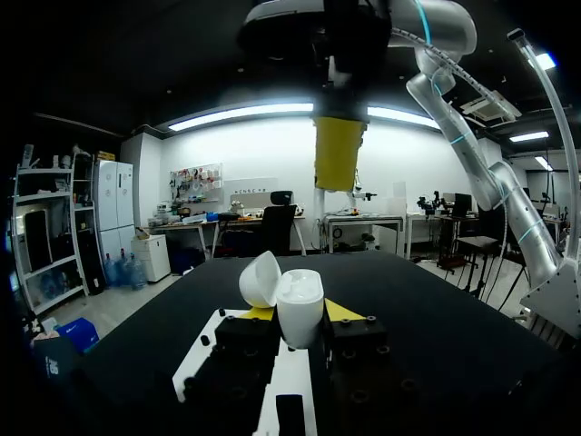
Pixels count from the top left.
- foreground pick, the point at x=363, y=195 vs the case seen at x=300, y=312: case seen at x=300, y=312
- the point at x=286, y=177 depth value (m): 3.01
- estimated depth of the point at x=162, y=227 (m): 2.45
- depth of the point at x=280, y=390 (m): 0.14
